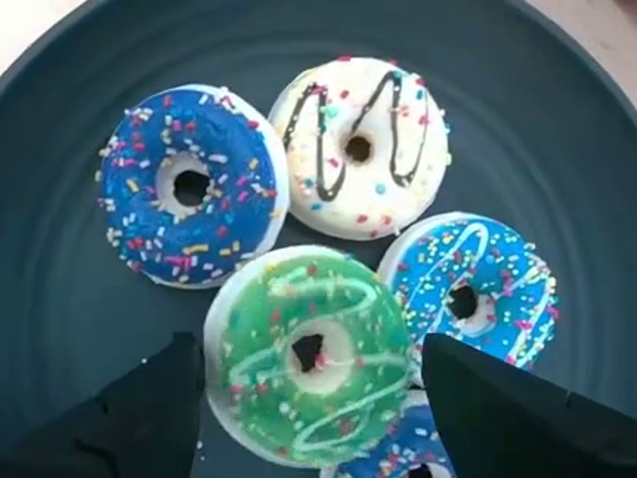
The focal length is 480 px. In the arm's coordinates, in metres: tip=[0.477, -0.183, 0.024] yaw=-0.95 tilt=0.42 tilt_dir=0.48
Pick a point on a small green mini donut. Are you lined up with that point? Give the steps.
Small green mini donut: pixel (308, 345)
Where the gripper would land: (316, 351)
Error right in the picture ≈ -0.002 m
Error up in the picture ≈ 0.002 m
Picture right, in the arm's axes = (cos(yaw), sin(yaw)) = (cos(-0.95), sin(-0.95)) = (0.582, -0.813)
Picture up, in the arm's axes = (-sin(yaw), cos(yaw)) = (0.813, 0.582)
Move = error right × picture right + error up × picture up = -0.002 × (0.582, -0.813) + 0.002 × (0.813, 0.582) = (0.000, 0.003) m
Goal = tip + move = (0.477, -0.183) + (0.000, 0.003) = (0.477, -0.180) m
Distance to move = √(0.000² + 0.003²) = 0.003 m
Lined up (within 0.02 m)? 0.003 < 0.02, so yes
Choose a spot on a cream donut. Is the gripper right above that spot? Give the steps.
Cream donut: pixel (358, 120)
Where the gripper would land: (316, 351)
Error right in the picture ≈ 0.012 m
Error up in the picture ≈ 0.056 m
Picture right, in the arm's axes = (cos(yaw), sin(yaw)) = (cos(-0.95), sin(-0.95)) = (0.582, -0.813)
Picture up, in the arm's axes = (-sin(yaw), cos(yaw)) = (0.813, 0.582)
Move = error right × picture right + error up × picture up = 0.012 × (0.582, -0.813) + 0.056 × (0.813, 0.582) = (0.053, 0.023) m
Goal = tip + move = (0.477, -0.183) + (0.053, 0.023) = (0.530, -0.160) m
Distance to move = √(0.053² + 0.023²) = 0.058 m
Lined up (within 0.02 m)? 0.058 ≥ 0.02, so no
